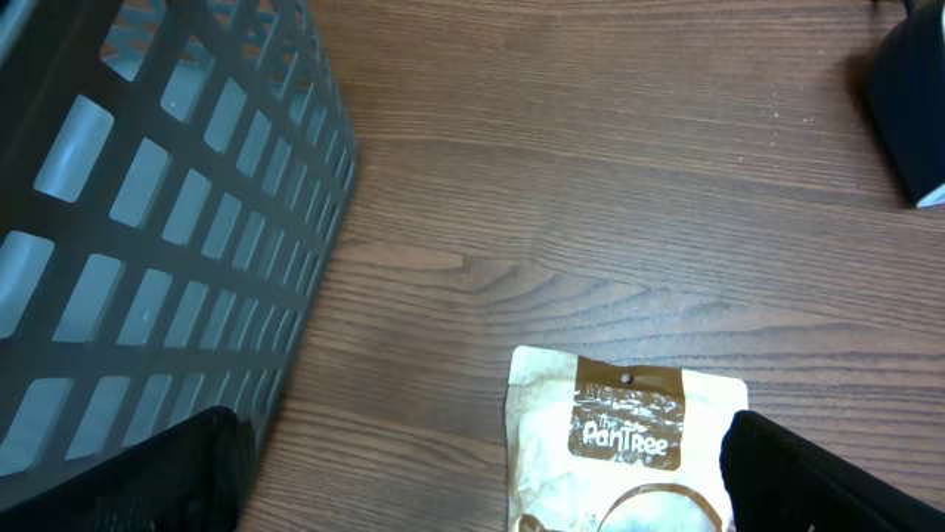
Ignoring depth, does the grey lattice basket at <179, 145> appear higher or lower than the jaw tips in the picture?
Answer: Higher
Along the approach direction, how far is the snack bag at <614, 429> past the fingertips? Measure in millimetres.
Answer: Approximately 166 millimetres
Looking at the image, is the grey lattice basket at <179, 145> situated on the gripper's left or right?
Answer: Left
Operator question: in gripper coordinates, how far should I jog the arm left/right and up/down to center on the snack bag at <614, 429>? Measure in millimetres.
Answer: Right 94 millimetres, down 163 millimetres
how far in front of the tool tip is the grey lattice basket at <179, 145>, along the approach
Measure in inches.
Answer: Approximately 3.7 inches
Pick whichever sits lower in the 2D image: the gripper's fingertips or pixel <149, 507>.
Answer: Pixel <149, 507>
